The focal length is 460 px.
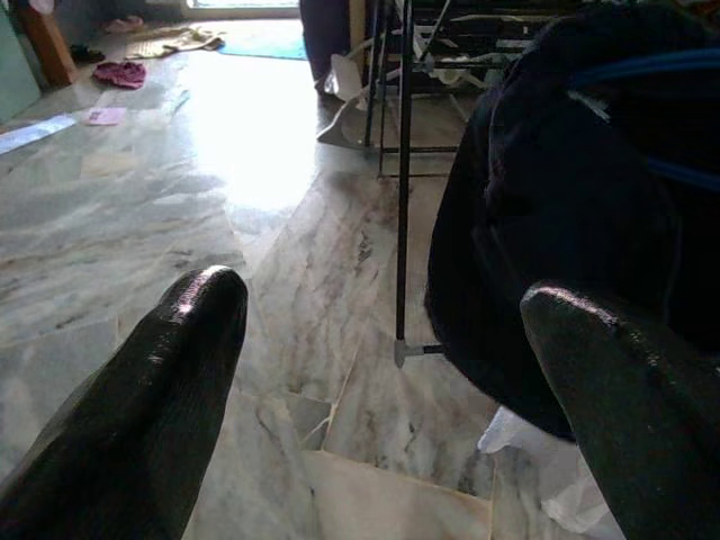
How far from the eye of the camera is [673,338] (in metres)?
0.070

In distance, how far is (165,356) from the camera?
6.6cm

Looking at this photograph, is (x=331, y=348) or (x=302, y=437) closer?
(x=302, y=437)

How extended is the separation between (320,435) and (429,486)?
0.215 m

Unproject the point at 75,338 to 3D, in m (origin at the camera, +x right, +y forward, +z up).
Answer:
(-0.623, 0.977, -0.148)

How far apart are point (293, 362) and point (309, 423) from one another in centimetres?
14.2

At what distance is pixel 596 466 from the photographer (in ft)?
0.258

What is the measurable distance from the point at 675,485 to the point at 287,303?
41.04 inches

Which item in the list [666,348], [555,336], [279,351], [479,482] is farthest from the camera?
[279,351]

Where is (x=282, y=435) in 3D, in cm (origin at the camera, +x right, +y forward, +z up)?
(-15.6, 85.0, -31.0)

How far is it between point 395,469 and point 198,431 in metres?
0.820

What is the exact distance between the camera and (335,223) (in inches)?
50.92

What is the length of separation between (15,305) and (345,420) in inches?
31.45

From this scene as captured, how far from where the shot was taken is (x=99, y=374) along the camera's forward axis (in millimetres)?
63

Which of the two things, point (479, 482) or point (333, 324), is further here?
point (333, 324)

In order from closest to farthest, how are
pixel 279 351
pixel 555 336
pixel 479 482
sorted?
1. pixel 555 336
2. pixel 479 482
3. pixel 279 351

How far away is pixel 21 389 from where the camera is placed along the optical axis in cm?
88.7

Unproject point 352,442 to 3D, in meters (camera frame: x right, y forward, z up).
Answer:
(-0.026, 0.849, -0.322)

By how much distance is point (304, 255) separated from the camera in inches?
47.02

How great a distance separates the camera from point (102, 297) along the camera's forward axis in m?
1.060

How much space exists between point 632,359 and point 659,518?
22 millimetres

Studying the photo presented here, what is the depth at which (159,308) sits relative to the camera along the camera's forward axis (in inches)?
3.07
